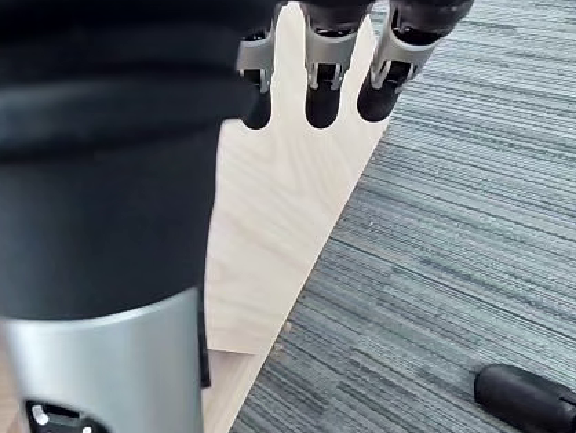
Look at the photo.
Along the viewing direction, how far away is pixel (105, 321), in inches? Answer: 2.3 in
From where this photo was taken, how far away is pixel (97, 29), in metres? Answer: 0.047 m
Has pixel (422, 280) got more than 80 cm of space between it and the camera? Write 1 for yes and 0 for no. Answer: 0
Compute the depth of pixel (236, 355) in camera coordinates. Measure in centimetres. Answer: 60.5 cm
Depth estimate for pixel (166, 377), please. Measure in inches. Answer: 2.6 in
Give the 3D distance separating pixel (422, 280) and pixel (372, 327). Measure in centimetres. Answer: 10.0 cm
